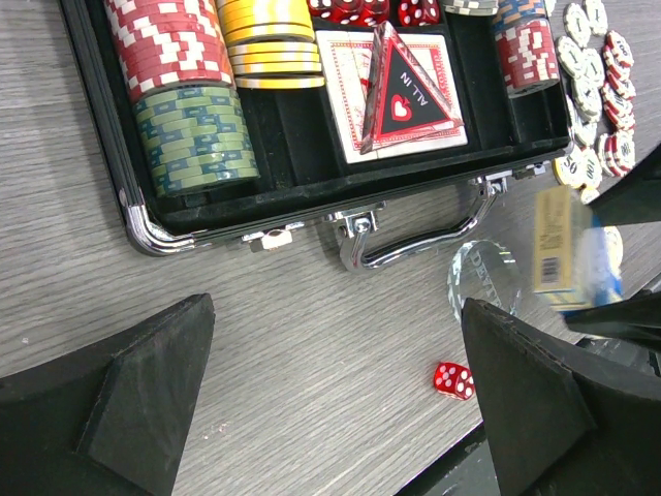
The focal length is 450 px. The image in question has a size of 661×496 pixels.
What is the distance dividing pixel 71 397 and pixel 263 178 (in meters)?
0.147

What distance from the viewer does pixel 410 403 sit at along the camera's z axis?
0.846 ft

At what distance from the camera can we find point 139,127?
0.163 meters

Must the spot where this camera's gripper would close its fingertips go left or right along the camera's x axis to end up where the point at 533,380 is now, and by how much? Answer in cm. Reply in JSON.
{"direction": "right", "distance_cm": 4.1}

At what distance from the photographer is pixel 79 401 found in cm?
7.4

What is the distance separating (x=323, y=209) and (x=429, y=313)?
114mm

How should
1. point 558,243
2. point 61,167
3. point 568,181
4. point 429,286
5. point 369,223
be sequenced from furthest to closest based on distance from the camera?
point 568,181
point 429,286
point 558,243
point 369,223
point 61,167

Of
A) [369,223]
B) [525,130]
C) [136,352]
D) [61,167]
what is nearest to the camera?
[136,352]

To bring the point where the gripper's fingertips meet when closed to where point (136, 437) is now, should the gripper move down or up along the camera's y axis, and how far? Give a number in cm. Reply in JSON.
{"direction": "down", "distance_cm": 2.1}

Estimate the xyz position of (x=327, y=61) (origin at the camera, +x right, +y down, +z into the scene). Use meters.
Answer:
(-0.001, -0.090, 0.214)

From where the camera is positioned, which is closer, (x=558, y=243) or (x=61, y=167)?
(x=61, y=167)

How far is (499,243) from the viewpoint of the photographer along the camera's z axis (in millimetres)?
312

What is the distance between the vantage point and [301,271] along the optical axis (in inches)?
8.96

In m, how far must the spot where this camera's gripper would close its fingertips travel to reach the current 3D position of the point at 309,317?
0.081

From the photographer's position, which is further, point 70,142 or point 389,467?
point 389,467

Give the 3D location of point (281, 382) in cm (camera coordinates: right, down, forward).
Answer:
(-2.4, 6.5, 21.7)

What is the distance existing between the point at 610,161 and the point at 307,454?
370mm

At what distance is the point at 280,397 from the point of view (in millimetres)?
216

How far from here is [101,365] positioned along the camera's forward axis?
0.084 meters

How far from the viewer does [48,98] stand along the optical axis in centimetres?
17.5

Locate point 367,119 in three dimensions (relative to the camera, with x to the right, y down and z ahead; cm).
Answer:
(1.8, -6.4, 22.1)

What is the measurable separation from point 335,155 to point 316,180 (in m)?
0.015

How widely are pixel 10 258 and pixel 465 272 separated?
0.242 metres

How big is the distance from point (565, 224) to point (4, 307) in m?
0.262

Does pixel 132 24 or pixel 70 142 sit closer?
pixel 132 24

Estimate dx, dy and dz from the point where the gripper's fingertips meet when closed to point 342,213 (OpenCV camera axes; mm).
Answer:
(4, -34, 54)

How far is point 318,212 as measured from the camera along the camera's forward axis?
193 millimetres
